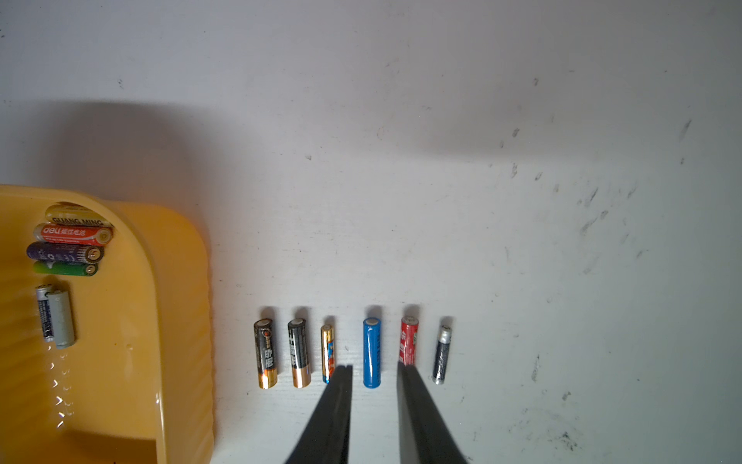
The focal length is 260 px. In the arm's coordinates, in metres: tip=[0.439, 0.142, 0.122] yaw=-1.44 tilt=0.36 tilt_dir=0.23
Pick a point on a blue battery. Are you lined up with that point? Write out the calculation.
Blue battery: pixel (372, 324)
Spot straight below the gripper: (376, 285)
Gap right in the image ≈ -0.002 m
Gap up in the image ≈ -0.026 m
Image right, in the arm's axes = (cos(yaw), sin(yaw)) = (cos(-1.44), sin(-1.44)) = (0.130, -0.991)
Image up, in the arm's axes = (-sin(yaw), cos(yaw)) = (0.991, 0.130)
Move = gap right × image right + gap up × image up = -0.002 × (0.130, -0.991) + (-0.026) × (0.991, 0.130) = (-0.026, -0.001) m
Goal = tip + move = (0.439, 0.142) + (-0.026, -0.001) = (0.413, 0.141) m
Distance to move = √((-0.026)² + (-0.001)²) = 0.026 m
Lined up (within 0.02 m)? 0.026 ≥ 0.02, so no
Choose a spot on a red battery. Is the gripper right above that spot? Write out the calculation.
Red battery: pixel (408, 339)
Spot straight below the gripper: (376, 285)
Gap right in the image ≈ 0.025 m
Gap up in the image ≈ -0.035 m
Image right, in the arm's axes = (cos(yaw), sin(yaw)) = (cos(-1.44), sin(-1.44)) = (0.130, -0.991)
Image up, in the arm's axes = (-sin(yaw), cos(yaw)) = (0.991, 0.130)
Move = gap right × image right + gap up × image up = 0.025 × (0.130, -0.991) + (-0.035) × (0.991, 0.130) = (-0.031, -0.029) m
Goal = tip + move = (0.439, 0.142) + (-0.031, -0.029) = (0.408, 0.113) m
Distance to move = √((-0.031)² + (-0.029)²) = 0.042 m
Lined up (within 0.02 m)? 0.042 ≥ 0.02, so no
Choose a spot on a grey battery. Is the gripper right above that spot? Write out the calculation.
Grey battery: pixel (60, 310)
Spot straight below the gripper: (376, 285)
Gap right in the image ≈ -0.247 m
Gap up in the image ≈ -0.020 m
Image right, in the arm's axes = (cos(yaw), sin(yaw)) = (cos(-1.44), sin(-1.44)) = (0.130, -0.991)
Image up, in the arm's axes = (-sin(yaw), cos(yaw)) = (0.991, 0.130)
Move = gap right × image right + gap up × image up = -0.247 × (0.130, -0.991) + (-0.020) × (0.991, 0.130) = (-0.052, 0.242) m
Goal = tip + move = (0.439, 0.142) + (-0.052, 0.242) = (0.387, 0.384) m
Distance to move = √((-0.052)² + 0.242²) = 0.248 m
Lined up (within 0.02 m)? 0.248 ≥ 0.02, so no
